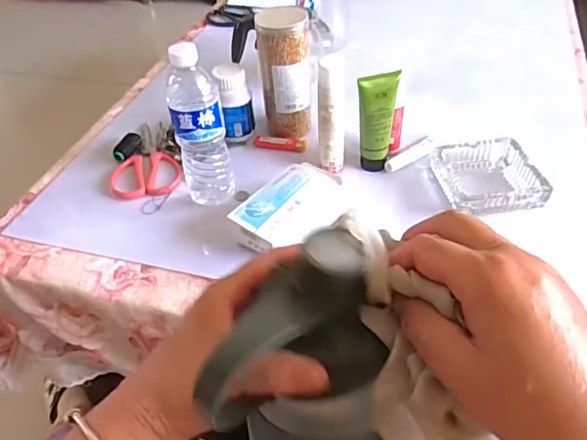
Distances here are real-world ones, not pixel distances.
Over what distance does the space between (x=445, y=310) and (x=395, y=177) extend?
50.9cm

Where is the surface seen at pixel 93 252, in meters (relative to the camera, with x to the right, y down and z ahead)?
(-0.252, 0.041, 0.651)

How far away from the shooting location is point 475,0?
1.11 metres

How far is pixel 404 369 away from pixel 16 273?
54.7cm

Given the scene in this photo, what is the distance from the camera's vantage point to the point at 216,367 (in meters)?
0.23

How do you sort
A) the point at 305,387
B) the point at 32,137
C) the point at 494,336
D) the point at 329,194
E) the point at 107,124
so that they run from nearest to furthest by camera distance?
the point at 494,336 < the point at 305,387 < the point at 329,194 < the point at 107,124 < the point at 32,137

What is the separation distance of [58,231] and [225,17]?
0.68 metres

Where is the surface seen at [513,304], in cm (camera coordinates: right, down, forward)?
(8.8, 3.4, 20.6)

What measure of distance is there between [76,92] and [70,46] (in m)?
0.23

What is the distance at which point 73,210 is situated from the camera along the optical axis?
2.302ft

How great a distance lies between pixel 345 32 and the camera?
3.317 feet

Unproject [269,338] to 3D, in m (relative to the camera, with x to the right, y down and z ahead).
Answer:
(-0.011, 0.054, 0.233)

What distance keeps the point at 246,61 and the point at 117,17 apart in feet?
6.02

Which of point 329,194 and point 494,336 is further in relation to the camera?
point 329,194

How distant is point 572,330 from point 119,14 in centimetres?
262.7

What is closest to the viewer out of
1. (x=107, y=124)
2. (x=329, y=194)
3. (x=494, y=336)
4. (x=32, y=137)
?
(x=494, y=336)

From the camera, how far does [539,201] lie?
0.65 metres

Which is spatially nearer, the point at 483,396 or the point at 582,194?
the point at 483,396

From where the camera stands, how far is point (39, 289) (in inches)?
24.38

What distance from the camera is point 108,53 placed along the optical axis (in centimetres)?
236.8

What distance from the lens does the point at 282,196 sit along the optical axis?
2.046 feet

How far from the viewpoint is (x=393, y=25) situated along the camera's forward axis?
103.9 centimetres

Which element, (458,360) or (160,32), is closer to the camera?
(458,360)
